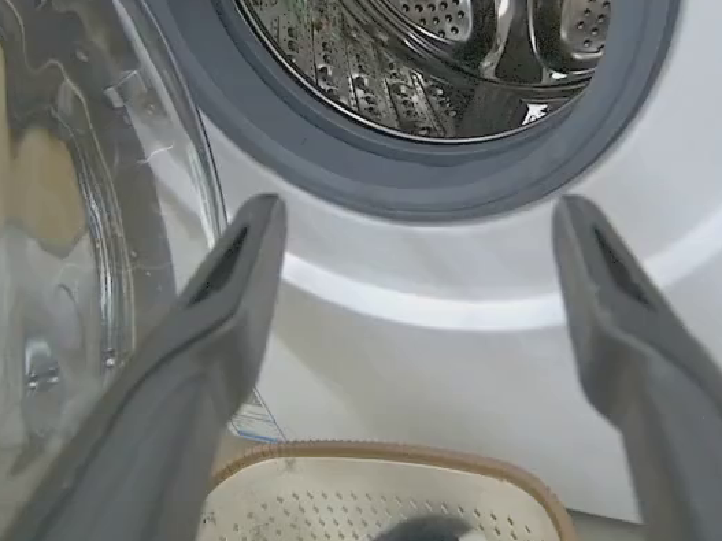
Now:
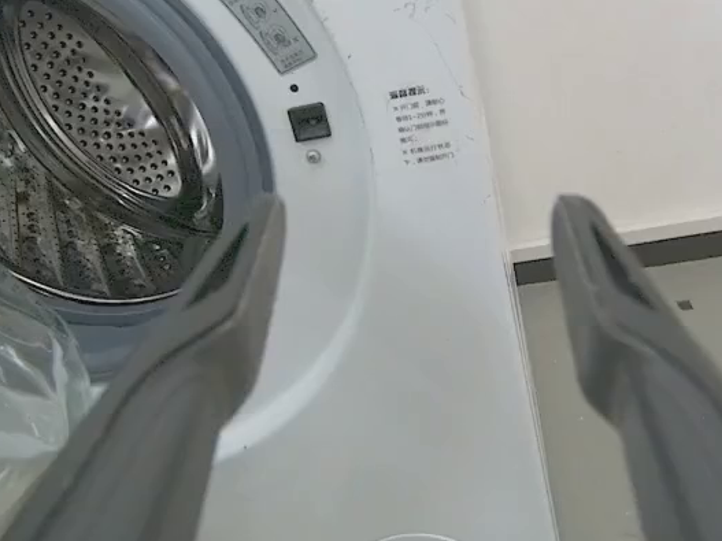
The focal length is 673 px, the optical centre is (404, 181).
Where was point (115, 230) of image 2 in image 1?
[401, 70]
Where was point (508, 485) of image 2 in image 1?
out of view
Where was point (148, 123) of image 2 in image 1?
out of view
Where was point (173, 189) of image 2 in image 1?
[462, 32]
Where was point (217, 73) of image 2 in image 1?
out of view
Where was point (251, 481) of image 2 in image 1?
[567, 359]
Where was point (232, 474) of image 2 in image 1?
[547, 348]
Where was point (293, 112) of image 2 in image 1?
out of view
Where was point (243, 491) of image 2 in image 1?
[555, 367]
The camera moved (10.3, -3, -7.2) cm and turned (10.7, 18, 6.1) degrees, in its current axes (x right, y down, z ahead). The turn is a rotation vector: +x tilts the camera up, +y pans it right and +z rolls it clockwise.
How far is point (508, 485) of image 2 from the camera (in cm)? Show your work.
Same point in image 1: out of view, so can't triangulate
Depth by eye ≈ 49.6 cm
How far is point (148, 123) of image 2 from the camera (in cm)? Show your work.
Same point in image 1: out of view, so can't triangulate
Depth by eye ≈ 81.4 cm
